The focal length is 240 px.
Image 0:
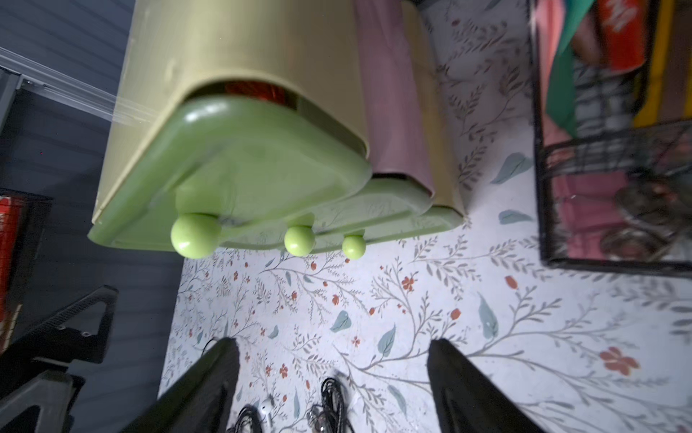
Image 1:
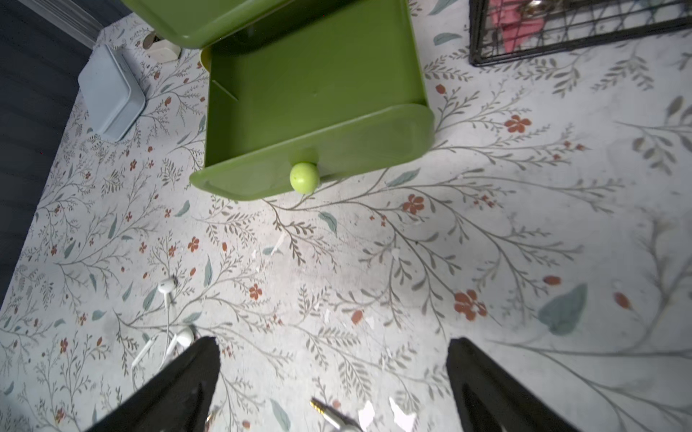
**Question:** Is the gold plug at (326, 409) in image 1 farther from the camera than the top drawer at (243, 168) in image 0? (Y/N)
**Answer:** Y

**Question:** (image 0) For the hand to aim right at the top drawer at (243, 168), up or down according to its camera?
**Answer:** up

